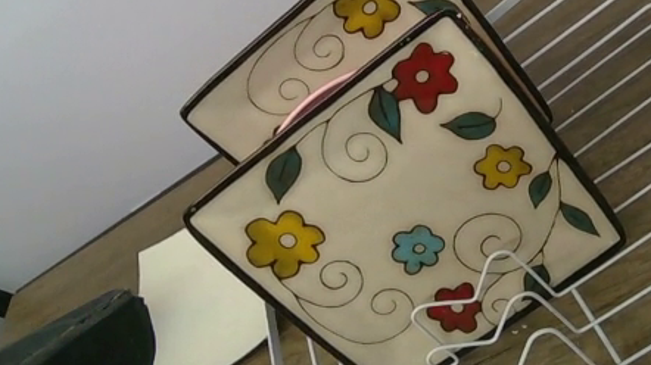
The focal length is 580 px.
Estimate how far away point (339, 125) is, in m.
0.335
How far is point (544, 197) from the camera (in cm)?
37.2
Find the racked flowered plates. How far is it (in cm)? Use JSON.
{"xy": [410, 206], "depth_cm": 36.8}
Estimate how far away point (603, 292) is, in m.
0.407
